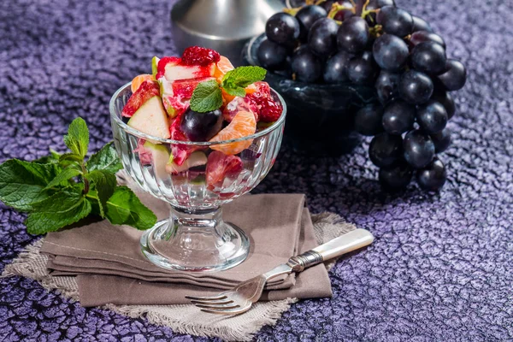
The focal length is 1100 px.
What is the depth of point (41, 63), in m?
0.863
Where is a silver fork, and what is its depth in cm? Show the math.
Position in the image: (293, 265)
Edge pixels: (203, 309), (368, 232)
Span in the image = √((368 - 203)² + (309 - 232)²) = 182 px
Physical span ≈ 10.0 cm
Distance = focal length · physical span / span in the image = 1100 · 10.0 / 182 = 60.4 cm
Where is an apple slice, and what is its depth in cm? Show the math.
Position in the image: (182, 70)
Edge pixels: (157, 68), (214, 71)
Span in the image = √((214 - 157)² + (71 - 68)²) = 57 px
Physical span ≈ 3.1 cm
Distance = focal length · physical span / span in the image = 1100 · 3.1 / 57 = 59.8 cm
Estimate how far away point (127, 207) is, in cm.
63.9
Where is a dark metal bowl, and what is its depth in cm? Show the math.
Position in the image: (315, 109)
Edge pixels: (242, 51), (358, 142)
Span in the image = √((358 - 242)² + (142 - 51)²) = 147 px
Physical span ≈ 9.7 cm
Distance = focal length · physical span / span in the image = 1100 · 9.7 / 147 = 72.6 cm
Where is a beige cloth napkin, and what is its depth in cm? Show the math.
Position in the image: (156, 285)
Edge pixels: (49, 267), (315, 244)
Span in the image = √((315 - 49)² + (267 - 244)²) = 267 px
Physical span ≈ 15.1 cm
Distance = focal length · physical span / span in the image = 1100 · 15.1 / 267 = 62.2 cm
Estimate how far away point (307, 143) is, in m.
0.752
